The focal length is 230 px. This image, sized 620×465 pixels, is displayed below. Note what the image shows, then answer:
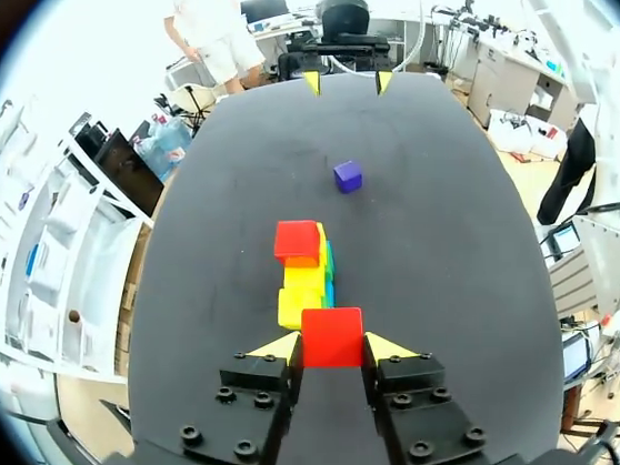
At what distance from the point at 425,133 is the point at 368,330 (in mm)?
372

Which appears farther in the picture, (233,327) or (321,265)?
(233,327)

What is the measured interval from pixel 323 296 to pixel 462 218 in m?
0.241

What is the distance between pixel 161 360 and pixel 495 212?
56.7 cm

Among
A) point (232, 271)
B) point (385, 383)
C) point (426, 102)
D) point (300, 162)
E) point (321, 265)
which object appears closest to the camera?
point (385, 383)

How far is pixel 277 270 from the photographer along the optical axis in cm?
30.4

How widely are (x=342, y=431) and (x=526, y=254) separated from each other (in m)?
0.349

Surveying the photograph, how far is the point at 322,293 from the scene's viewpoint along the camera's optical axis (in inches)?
7.60

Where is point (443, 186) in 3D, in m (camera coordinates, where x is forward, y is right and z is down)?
(0.319, 0.207, -0.075)

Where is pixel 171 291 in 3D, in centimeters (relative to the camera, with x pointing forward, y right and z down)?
(32.1, -22.5, 9.0)

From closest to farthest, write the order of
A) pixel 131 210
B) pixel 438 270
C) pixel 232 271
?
1. pixel 438 270
2. pixel 232 271
3. pixel 131 210

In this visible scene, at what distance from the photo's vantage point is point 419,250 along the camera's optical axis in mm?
279

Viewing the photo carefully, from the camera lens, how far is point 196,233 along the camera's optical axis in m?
0.366

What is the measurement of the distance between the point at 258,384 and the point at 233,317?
238 millimetres

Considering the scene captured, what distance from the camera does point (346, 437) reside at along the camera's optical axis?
0.184 metres

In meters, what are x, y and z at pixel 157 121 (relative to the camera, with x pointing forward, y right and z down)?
(1.569, -1.362, -0.990)

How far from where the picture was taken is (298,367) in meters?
0.090

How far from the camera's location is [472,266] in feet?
0.822

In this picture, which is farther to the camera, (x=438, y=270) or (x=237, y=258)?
(x=237, y=258)

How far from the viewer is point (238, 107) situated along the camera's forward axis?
573 mm

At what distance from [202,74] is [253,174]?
295.8 centimetres

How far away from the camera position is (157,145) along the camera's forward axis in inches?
62.68

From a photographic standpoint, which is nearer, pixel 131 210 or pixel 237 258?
pixel 237 258
